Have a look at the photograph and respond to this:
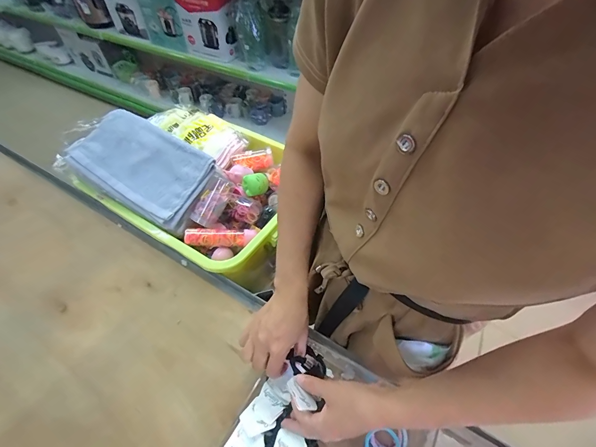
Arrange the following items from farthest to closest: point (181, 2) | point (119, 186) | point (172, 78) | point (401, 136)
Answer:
point (172, 78) → point (181, 2) → point (119, 186) → point (401, 136)

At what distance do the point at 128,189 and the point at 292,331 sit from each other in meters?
0.490

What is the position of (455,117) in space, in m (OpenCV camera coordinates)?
(0.089, -0.060, 0.163)

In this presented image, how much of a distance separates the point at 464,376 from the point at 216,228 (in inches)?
19.81

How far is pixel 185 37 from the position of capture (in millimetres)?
1494

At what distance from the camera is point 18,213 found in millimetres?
675

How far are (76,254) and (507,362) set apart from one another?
29.27 inches

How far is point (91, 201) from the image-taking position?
67.0cm

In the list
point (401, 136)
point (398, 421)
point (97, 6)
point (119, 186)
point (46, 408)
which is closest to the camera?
point (401, 136)

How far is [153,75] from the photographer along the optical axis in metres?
2.103

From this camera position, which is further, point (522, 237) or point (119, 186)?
point (119, 186)

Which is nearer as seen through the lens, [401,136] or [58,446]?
[401,136]

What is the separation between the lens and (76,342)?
1.653ft

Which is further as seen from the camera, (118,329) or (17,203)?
(17,203)

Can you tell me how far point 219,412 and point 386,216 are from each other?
40.8 cm

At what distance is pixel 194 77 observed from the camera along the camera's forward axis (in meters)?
2.060

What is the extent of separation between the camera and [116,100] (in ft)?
6.878

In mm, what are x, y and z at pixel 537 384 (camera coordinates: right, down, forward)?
(221, 149, 268)

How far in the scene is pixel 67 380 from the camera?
466mm

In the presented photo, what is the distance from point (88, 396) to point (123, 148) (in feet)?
1.637

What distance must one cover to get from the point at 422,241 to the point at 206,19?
5.380 ft

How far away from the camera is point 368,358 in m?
0.405

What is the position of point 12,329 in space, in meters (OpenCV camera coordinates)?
(-0.532, 0.198, 0.541)
